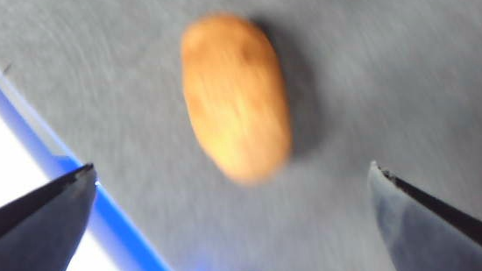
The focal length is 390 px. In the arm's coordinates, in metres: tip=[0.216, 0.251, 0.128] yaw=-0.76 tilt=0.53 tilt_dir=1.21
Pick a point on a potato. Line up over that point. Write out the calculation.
Potato: pixel (236, 96)
Where the gripper would land: (271, 164)
Error right in the picture: about -0.017 m
Error up in the picture: about 0.035 m
Picture right, in the arm's axes = (cos(yaw), sin(yaw)) = (cos(-0.76), sin(-0.76)) = (0.725, -0.689)
Picture up, in the arm's axes = (-sin(yaw), cos(yaw)) = (0.689, 0.725)
Move = error right * picture right + error up * picture up = -0.017 * (0.725, -0.689) + 0.035 * (0.689, 0.725) = (0.012, 0.037) m
New position = tip + move = (0.216, 0.251) + (0.012, 0.037) = (0.228, 0.288) m
Distance to move = sqrt(0.012^2 + 0.037^2) = 0.039 m
Lined up to begin with (within 0.02 m)? 0.039 >= 0.02, so no
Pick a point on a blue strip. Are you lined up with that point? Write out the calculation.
Blue strip: pixel (116, 224)
Where the gripper would land: (271, 164)
Error right in the picture: about -0.112 m
Error up in the picture: about -0.046 m
Picture right, in the arm's axes = (cos(yaw), sin(yaw)) = (cos(-0.76), sin(-0.76)) = (0.725, -0.689)
Picture up, in the arm's axes = (-sin(yaw), cos(yaw)) = (0.689, 0.725)
Move = error right * picture right + error up * picture up = -0.112 * (0.725, -0.689) + (-0.046) * (0.689, 0.725) = (-0.113, 0.044) m
New position = tip + move = (0.216, 0.251) + (-0.113, 0.044) = (0.103, 0.295) m
Distance to move = sqrt((-0.113)^2 + 0.044^2) = 0.121 m
Lined up (within 0.02 m)? 0.121 >= 0.02, so no
